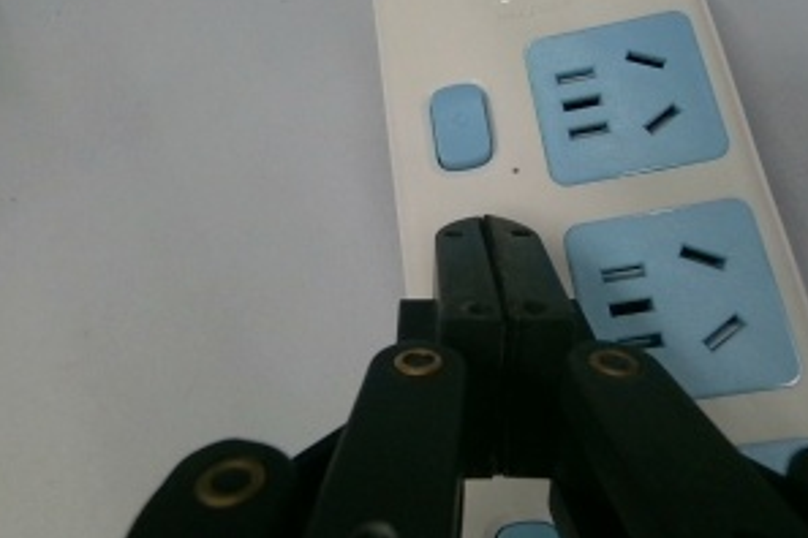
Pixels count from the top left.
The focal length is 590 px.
To be centred horizontally in the shot, must the power strip move to the right or to the left? Answer: Left
Is the small blue button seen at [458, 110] too wide to fit in the gripper, which opens to 0.03 m? Answer: No
